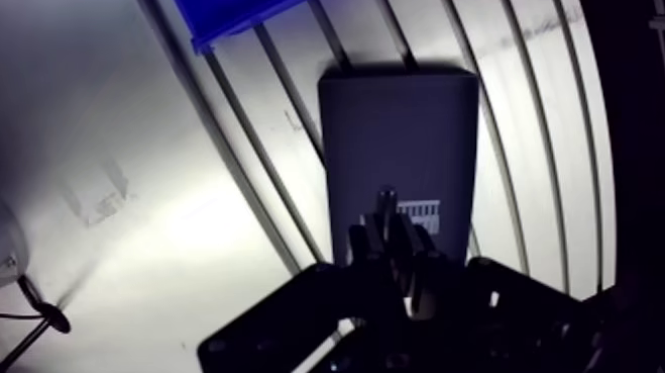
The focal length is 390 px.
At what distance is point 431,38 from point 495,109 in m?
0.084

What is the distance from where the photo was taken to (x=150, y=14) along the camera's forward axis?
0.933ft

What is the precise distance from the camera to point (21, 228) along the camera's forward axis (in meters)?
0.383

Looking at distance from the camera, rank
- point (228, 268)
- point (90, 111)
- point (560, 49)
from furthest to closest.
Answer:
1. point (228, 268)
2. point (90, 111)
3. point (560, 49)

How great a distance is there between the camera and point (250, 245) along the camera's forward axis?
14.63 inches

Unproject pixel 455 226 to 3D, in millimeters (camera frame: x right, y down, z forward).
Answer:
(117, 38, 355)

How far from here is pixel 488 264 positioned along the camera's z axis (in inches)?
5.12

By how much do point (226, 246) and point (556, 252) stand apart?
1.157 feet

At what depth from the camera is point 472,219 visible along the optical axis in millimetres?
359

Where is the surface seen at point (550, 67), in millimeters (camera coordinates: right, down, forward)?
(195, -106, 294)

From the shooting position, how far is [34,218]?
37.4cm

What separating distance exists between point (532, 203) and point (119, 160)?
1.342 feet

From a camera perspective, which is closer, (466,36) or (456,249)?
(466,36)

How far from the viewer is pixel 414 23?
28.8cm

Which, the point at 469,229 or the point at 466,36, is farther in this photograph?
the point at 469,229

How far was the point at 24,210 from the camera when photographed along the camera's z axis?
37.1cm

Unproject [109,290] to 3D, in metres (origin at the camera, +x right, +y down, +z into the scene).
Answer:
(-0.277, 0.130, 0.412)

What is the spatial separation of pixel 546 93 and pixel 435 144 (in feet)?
0.383

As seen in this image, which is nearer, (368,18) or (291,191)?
(368,18)

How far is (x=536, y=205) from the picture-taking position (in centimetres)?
35.0

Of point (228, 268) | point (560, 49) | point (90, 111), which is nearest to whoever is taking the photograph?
point (560, 49)

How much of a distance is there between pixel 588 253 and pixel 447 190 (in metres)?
0.207

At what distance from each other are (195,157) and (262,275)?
13.9cm
